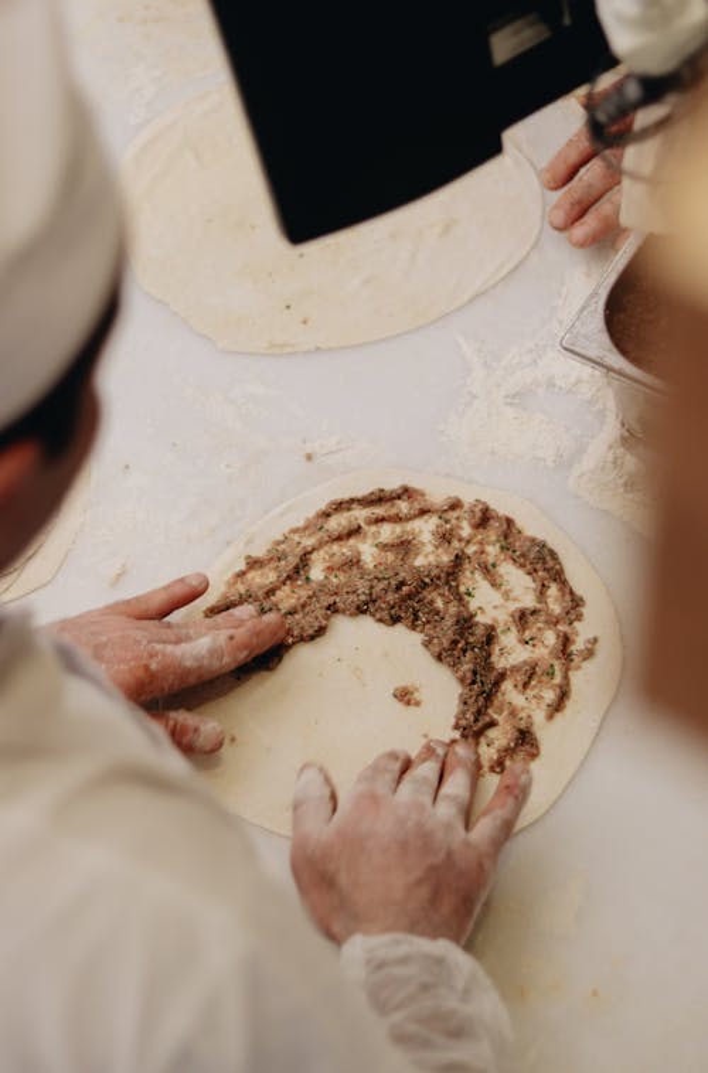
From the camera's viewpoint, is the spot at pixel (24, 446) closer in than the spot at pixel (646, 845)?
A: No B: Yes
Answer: B
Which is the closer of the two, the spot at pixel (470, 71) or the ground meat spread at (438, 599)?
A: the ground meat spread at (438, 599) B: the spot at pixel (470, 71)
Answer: B
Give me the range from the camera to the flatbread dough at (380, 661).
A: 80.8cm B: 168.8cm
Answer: A
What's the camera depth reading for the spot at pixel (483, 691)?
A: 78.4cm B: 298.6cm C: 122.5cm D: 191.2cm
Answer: A
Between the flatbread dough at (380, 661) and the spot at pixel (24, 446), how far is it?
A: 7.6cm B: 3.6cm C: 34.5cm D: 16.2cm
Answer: C
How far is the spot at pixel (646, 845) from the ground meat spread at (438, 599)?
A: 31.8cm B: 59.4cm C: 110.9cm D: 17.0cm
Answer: D
